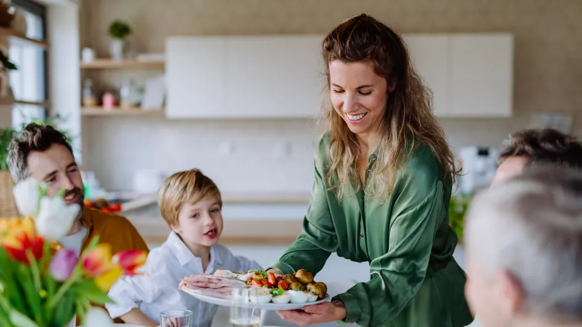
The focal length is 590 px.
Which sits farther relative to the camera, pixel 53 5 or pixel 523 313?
pixel 53 5

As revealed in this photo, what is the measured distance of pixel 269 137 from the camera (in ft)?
16.9

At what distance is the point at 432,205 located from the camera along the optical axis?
1457 mm

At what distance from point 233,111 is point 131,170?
1.19 meters

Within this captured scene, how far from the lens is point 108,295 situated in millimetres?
1812

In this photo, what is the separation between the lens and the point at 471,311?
169 cm

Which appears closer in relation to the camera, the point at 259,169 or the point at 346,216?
the point at 346,216

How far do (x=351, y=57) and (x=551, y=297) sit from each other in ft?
2.80

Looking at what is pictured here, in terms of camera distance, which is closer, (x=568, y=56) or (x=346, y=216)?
(x=346, y=216)

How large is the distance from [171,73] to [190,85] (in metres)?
0.18

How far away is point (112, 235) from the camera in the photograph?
6.77 feet

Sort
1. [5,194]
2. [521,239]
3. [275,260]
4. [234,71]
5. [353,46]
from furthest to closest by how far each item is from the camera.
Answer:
[234,71]
[275,260]
[5,194]
[353,46]
[521,239]

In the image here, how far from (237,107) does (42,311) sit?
3.85 m

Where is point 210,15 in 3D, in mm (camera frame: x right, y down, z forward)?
(-697, -1284, 5102)

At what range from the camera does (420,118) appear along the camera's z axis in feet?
5.21

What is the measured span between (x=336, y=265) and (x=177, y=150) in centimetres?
258

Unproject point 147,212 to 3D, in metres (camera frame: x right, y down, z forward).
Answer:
(-1.05, 0.36, 4.29)

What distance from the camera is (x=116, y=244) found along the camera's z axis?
6.75 ft

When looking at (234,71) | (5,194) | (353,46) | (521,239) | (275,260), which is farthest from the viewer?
(234,71)

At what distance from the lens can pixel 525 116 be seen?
507 cm

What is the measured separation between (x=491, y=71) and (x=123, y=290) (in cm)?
366

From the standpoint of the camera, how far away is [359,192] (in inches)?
64.7

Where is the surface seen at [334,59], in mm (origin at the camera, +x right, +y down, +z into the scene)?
(110, -262, 1488)
